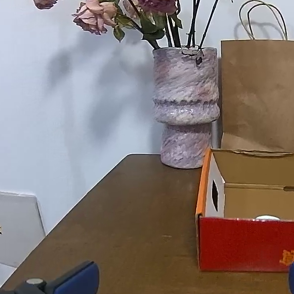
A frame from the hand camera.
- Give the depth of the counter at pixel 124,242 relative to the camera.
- About 366 millimetres
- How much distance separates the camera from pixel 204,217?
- About 278 millimetres
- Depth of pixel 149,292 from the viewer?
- About 277 millimetres
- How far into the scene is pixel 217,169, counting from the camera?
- About 472 millimetres
